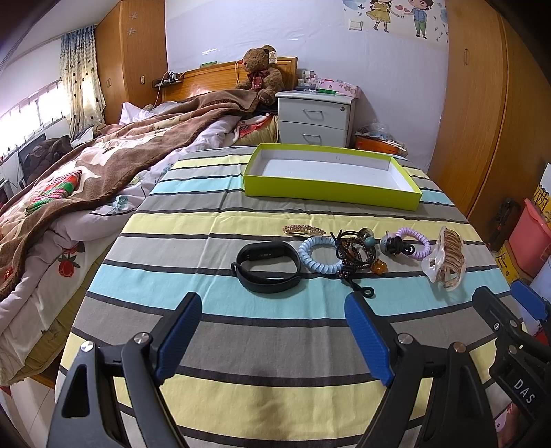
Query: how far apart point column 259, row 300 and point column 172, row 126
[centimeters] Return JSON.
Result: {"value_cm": 120.9}
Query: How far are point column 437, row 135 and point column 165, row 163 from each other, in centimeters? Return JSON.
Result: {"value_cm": 158.8}
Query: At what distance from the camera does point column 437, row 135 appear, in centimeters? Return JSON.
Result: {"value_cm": 98.7}
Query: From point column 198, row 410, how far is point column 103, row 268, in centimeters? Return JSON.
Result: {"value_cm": 20.7}
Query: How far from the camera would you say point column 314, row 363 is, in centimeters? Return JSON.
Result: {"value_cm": 13.9}
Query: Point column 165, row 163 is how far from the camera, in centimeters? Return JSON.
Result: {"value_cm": 56.5}
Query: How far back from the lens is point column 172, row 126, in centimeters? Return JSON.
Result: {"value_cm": 99.9}
